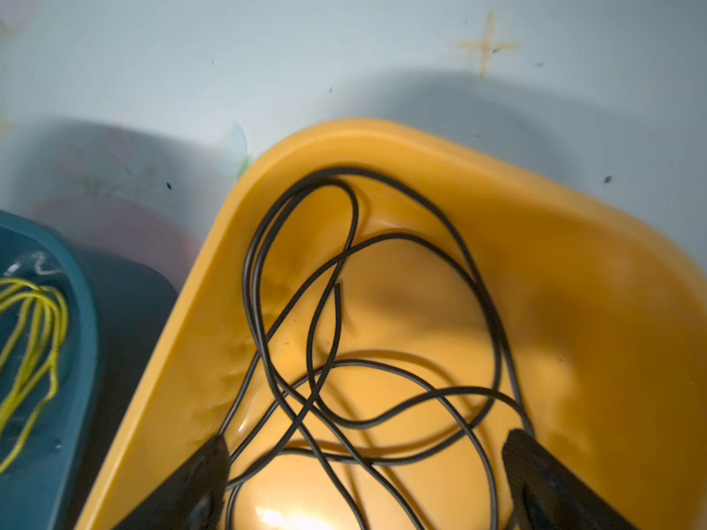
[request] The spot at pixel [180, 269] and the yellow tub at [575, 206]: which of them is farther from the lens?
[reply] spot at pixel [180, 269]
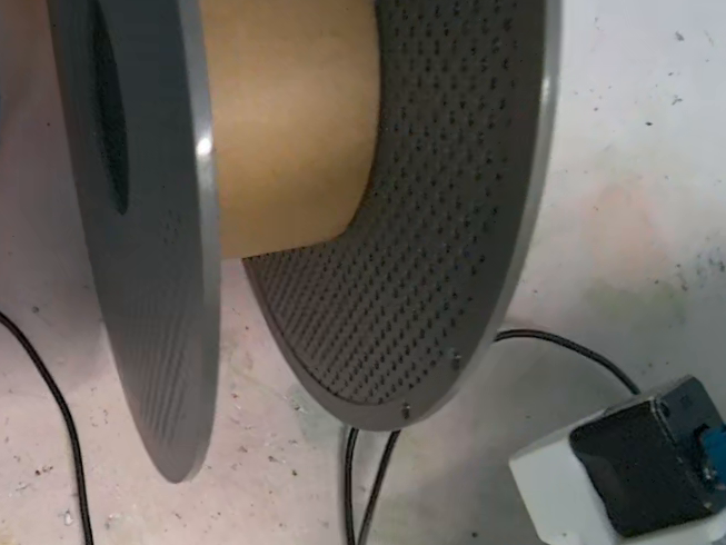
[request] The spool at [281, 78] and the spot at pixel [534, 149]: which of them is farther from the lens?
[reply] spool at [281, 78]
